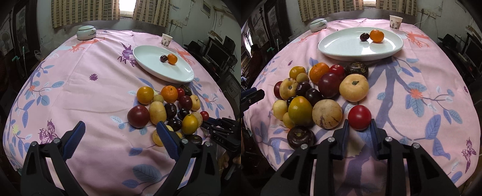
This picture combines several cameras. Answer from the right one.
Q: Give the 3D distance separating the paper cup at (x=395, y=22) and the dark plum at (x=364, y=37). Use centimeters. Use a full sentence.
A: The distance separating the paper cup at (x=395, y=22) and the dark plum at (x=364, y=37) is roughly 26.6 cm.
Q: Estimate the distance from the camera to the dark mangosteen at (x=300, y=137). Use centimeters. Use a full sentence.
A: The distance between the lens and the dark mangosteen at (x=300, y=137) is 9.4 cm.
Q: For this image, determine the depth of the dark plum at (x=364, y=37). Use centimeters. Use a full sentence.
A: The estimated depth of the dark plum at (x=364, y=37) from the camera is 25.0 cm.
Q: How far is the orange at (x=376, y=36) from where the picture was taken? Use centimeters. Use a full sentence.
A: As far as I can tell, the orange at (x=376, y=36) is 23.2 cm from the camera.
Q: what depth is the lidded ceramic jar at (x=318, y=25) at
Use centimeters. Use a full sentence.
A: The lidded ceramic jar at (x=318, y=25) appears at a camera distance of 43.6 cm.
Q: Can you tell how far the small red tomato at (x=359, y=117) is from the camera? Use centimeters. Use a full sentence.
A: The estimated depth of the small red tomato at (x=359, y=117) from the camera is 10.7 cm.
